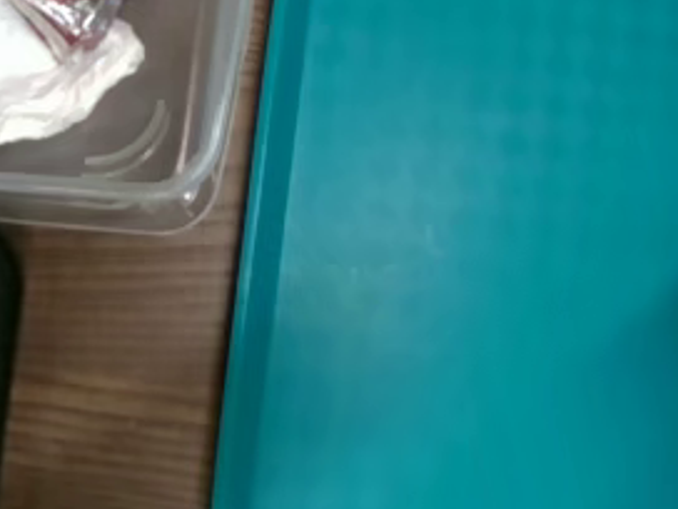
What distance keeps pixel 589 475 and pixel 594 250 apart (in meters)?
0.093

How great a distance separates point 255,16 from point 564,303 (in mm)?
174

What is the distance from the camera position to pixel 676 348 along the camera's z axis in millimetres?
353

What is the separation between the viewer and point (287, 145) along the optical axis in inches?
12.69

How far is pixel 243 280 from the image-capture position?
31.2 centimetres

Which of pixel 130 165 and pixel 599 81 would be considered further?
pixel 599 81

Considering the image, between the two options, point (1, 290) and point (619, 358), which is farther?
point (619, 358)

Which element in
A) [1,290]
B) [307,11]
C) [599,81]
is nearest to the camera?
[1,290]

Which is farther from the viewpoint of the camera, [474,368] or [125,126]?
[474,368]

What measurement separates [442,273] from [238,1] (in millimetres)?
156

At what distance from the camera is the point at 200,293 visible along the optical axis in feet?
1.047

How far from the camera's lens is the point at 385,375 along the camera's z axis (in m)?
0.330

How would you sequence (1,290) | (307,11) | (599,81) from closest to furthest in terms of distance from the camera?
(1,290)
(307,11)
(599,81)

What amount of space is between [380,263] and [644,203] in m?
0.119

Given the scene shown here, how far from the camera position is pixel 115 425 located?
0.313 metres

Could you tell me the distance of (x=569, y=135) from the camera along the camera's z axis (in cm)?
34.7

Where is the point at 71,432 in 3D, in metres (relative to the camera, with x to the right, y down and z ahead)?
(-0.102, 0.068, 0.310)

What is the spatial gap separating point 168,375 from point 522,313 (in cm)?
14.6

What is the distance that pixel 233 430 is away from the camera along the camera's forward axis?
0.310 metres

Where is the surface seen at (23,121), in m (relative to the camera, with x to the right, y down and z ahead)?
(-0.113, -0.048, 0.283)

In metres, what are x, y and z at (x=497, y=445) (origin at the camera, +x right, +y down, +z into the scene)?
(0.064, 0.077, 0.338)

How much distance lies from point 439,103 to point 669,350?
0.470 ft

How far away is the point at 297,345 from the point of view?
1.063 ft
